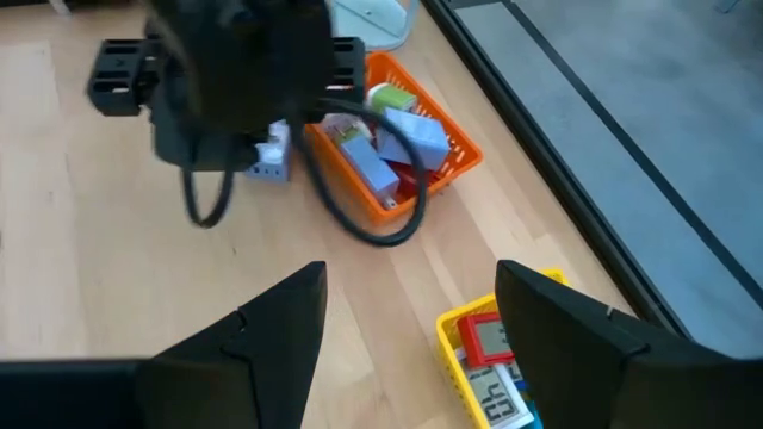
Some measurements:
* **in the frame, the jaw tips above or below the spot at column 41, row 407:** above
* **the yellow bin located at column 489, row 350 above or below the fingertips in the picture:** below
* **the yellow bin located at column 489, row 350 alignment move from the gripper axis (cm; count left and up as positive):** -6.5, -12.8
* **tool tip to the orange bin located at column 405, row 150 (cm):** 22.8
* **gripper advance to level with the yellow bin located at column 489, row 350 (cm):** 12.1
